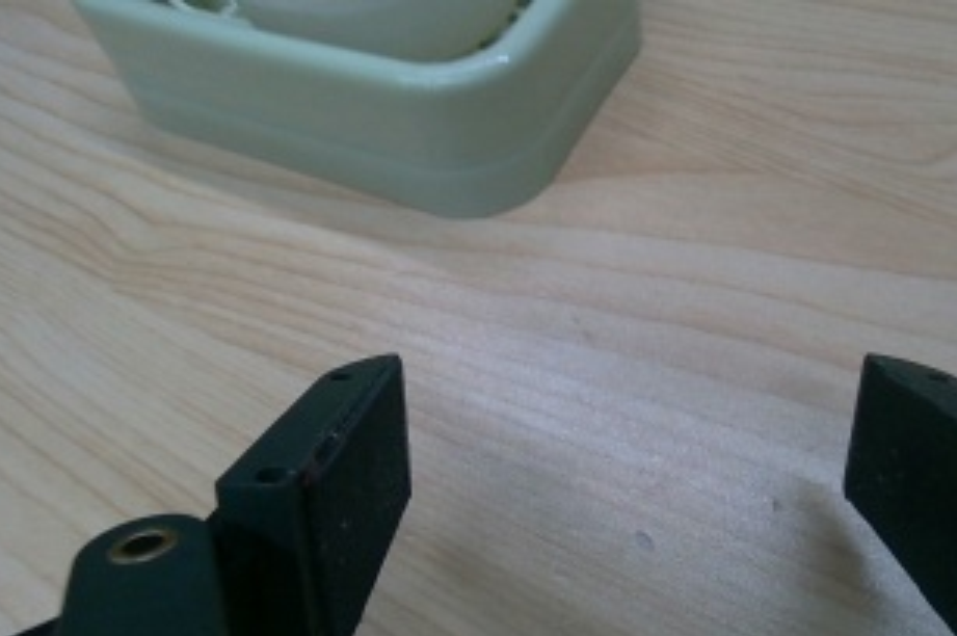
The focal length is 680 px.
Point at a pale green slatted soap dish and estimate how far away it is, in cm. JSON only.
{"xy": [425, 101], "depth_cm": 12.6}
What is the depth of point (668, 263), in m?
0.139
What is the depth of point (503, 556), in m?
0.111
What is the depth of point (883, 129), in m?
0.154
